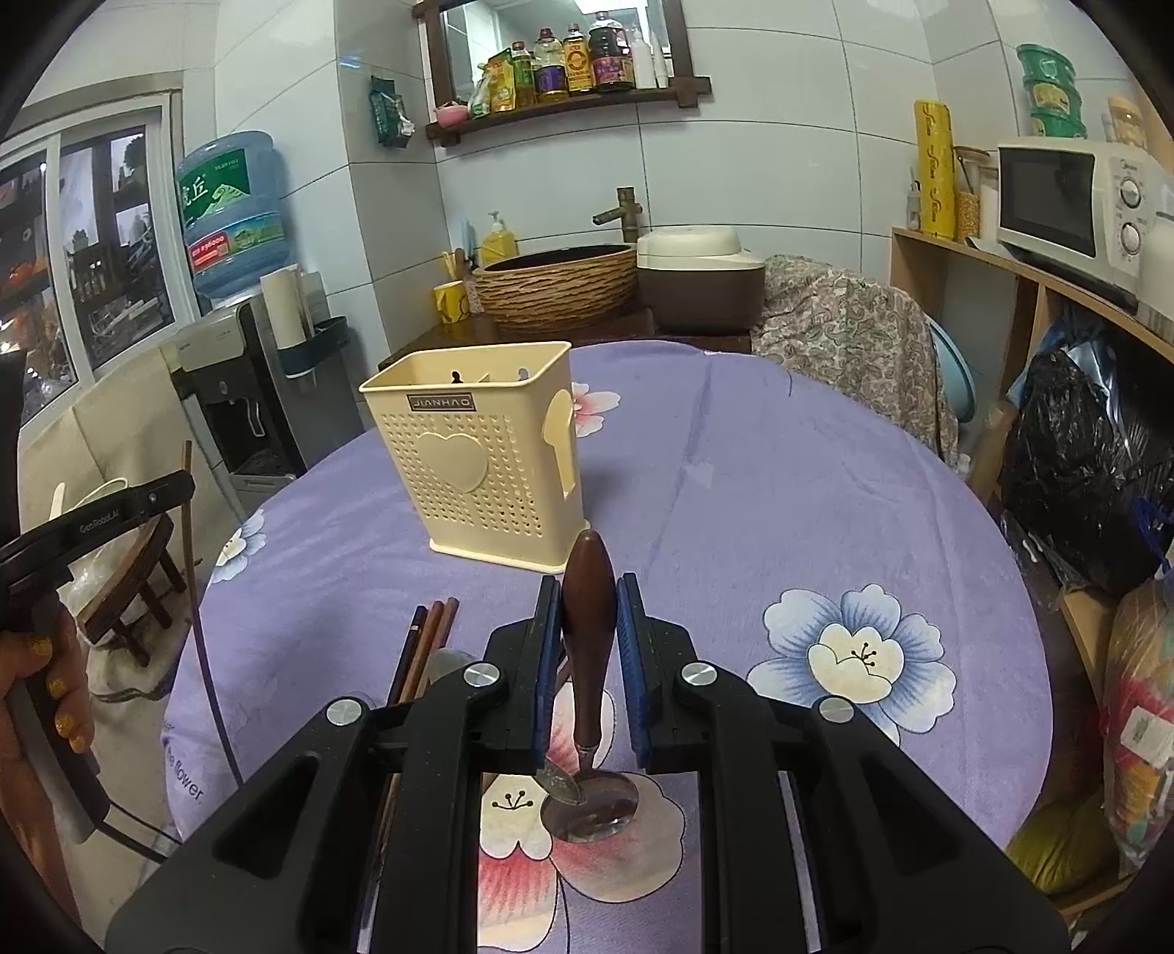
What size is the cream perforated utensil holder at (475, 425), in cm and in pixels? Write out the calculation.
Real span ≈ 16.5 cm
Edges: (463, 348), (482, 559)
Span in pixels = sqrt((482 - 463)^2 + (559 - 348)^2) = 212 px
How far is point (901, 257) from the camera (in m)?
0.915
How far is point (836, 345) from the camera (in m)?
0.678
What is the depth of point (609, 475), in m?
0.425
